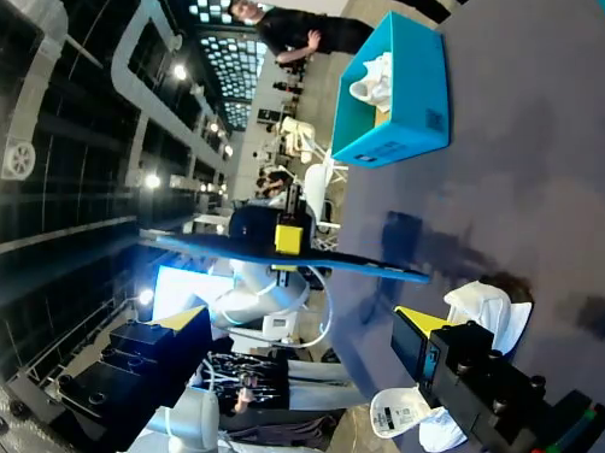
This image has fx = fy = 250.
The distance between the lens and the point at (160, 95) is 498.5 centimeters.
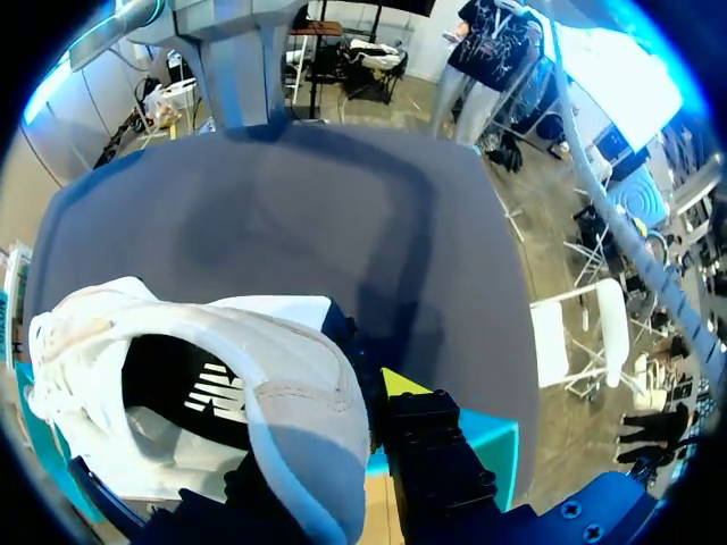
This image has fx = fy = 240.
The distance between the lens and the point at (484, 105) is 111.0 centimeters.
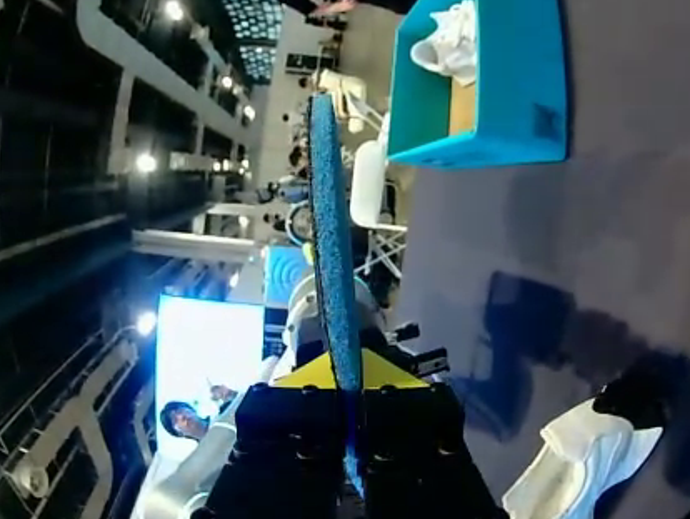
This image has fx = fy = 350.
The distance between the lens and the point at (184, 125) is 643.5 centimeters.
